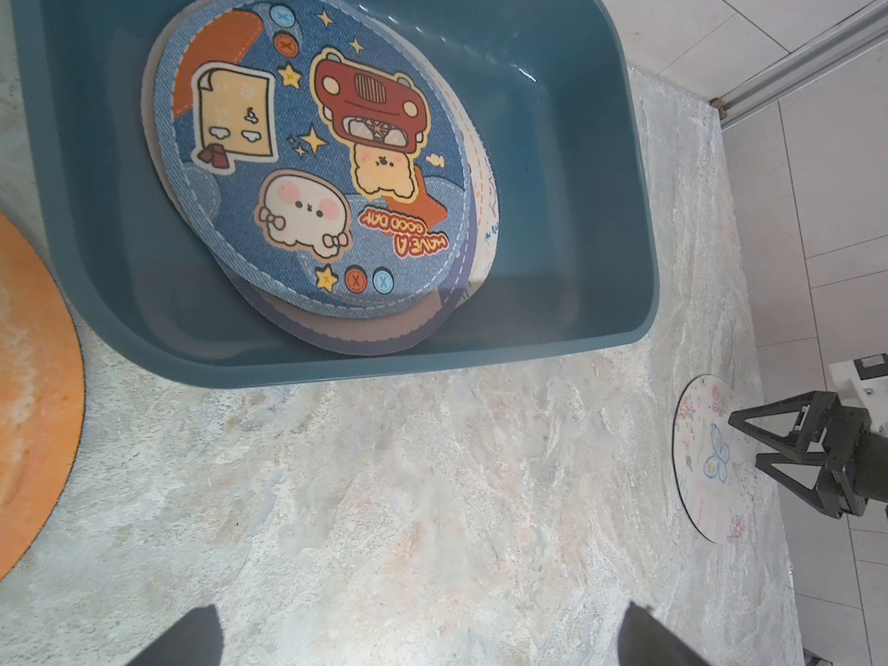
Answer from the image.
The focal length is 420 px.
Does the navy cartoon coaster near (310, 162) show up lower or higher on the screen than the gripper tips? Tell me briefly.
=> The navy cartoon coaster near (310, 162) is higher in the camera image.
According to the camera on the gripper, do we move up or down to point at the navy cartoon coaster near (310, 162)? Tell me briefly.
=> Up from the camera's view.
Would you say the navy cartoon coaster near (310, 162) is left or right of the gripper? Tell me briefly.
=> I'd say left.
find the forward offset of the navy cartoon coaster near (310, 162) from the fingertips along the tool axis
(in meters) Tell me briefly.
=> About 0.194 meters.
